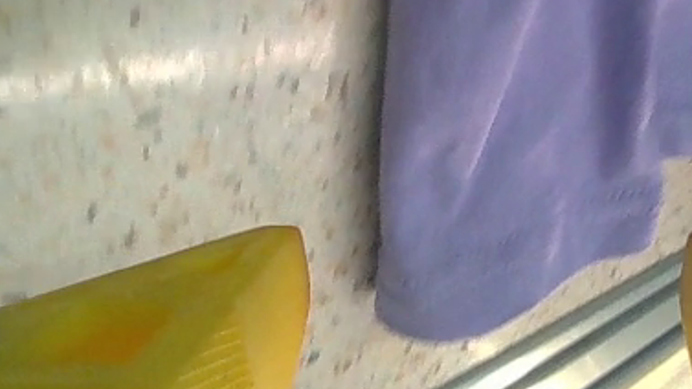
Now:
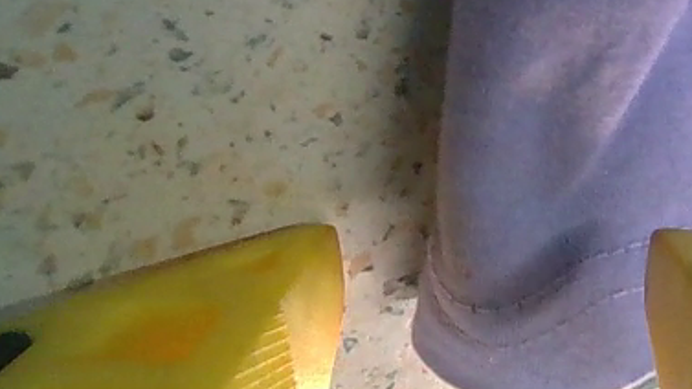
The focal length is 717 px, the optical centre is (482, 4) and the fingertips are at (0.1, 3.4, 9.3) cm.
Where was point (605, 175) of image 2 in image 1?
[469, 199]
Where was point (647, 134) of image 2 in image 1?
[492, 178]
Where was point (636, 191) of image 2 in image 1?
[488, 209]
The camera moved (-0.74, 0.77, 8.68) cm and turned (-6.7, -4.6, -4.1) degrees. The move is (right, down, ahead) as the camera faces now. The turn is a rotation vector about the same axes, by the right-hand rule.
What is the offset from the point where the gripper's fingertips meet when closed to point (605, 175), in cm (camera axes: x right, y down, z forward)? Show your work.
Match in image 1: (469, 199)
Lens distortion: small
Without the rotation = (469, 199) rotated by (6.7, 4.6, 4.1) degrees = (516, 112)
Parallax in x = 516 − 605 = -89 px
Pixels from centre = 516 − 482 = 34 px
Depth = (focal length × move right − pixels from centre × move ahead) / parallax = (717 × (-0.74) − 34 × 8.68) / (-89) = (-530.58 − 295.12) / (-89) = -825.7 / (-89) = 9.3 cm
Right of the camera = (x − centre x) × depth / focal length = (605 − 482) × 9.3 / 717 = 1.6 cm
Down from the camera = (y − centre y) × depth / focal length = (175 − 4) × 9.3 / 717 = 2.2 cm
From the fingertips = (right, down, depth) − fingertips = (1.6, 2.2, 9.3) − (0.1, 3.4, 9.3) = (1.5, -1.2, 0.0) cm
Would closing now pinch that exact spot? maybe
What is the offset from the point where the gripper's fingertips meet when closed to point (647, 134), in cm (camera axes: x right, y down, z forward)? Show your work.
Match in image 1: (492, 178)
Lens distortion: small
Without the rotation = (492, 178) rotated by (6.7, 4.6, 4.1) degrees = (540, 94)
Parallax in x = 540 − 647 = -107 px
Pixels from centre = 540 − 482 = 58 px
Depth = (focal length × move right − pixels from centre × move ahead) / parallax = (717 × (-0.74) − 58 × 8.68) / (-107) = (-530.58 − 503.44) / (-107) = -1034.02 / (-107) = 9.7 cm
Right of the camera = (x − centre x) × depth / focal length = (647 − 482) × 9.7 / 717 = 2.2 cm
Down from the camera = (y − centre y) × depth / focal length = (134 − 4) × 9.7 / 717 = 1.8 cm
From the fingertips = (right, down, depth) − fingertips = (2.2, 1.8, 9.7) − (0.1, 3.4, 9.3) = (2.1, -1.6, 0.4) cm
Would closing now pinch that exact spot? maybe
